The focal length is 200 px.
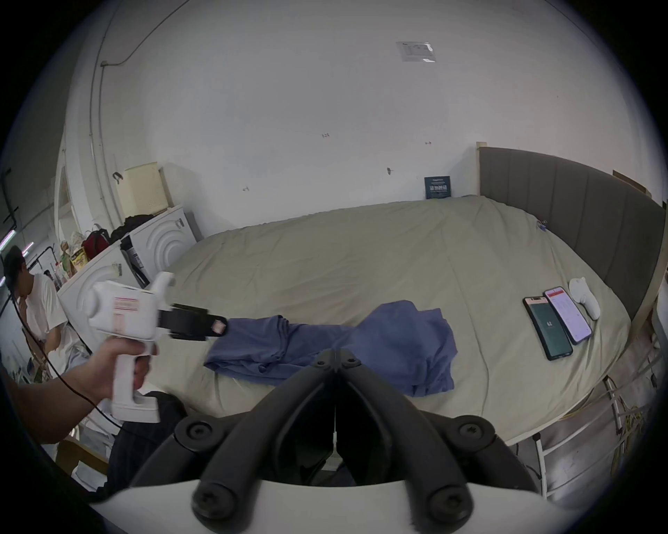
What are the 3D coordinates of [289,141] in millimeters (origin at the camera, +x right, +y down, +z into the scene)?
(-279, -788, 1060)

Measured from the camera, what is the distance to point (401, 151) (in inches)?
39.91

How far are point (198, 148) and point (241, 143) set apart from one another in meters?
0.416

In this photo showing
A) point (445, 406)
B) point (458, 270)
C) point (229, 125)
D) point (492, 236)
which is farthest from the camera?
point (229, 125)

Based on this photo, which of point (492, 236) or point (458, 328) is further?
point (492, 236)

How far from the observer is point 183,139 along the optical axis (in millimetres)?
1060

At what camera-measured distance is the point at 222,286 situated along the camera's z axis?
62.4 centimetres

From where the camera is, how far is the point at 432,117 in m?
0.861

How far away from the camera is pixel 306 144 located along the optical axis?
106.4cm

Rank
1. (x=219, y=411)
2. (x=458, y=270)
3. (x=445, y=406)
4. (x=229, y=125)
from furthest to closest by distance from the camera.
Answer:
(x=229, y=125) → (x=458, y=270) → (x=219, y=411) → (x=445, y=406)

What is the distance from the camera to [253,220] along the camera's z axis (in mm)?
1384

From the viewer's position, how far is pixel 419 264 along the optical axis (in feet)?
1.655

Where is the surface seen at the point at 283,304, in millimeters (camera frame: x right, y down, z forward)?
(-128, 93, 482)

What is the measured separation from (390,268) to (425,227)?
0.303 metres

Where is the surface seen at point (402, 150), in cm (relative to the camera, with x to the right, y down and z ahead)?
(41.0, -70.0, 101.1)

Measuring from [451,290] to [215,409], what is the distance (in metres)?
0.544

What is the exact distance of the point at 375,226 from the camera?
2.602 feet

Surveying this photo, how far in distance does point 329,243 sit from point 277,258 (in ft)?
0.665

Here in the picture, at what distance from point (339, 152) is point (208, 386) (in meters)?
1.246

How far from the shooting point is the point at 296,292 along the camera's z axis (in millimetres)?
510

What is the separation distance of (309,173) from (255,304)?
95.9 centimetres

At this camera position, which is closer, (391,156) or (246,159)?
(391,156)

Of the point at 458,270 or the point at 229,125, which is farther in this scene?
the point at 229,125
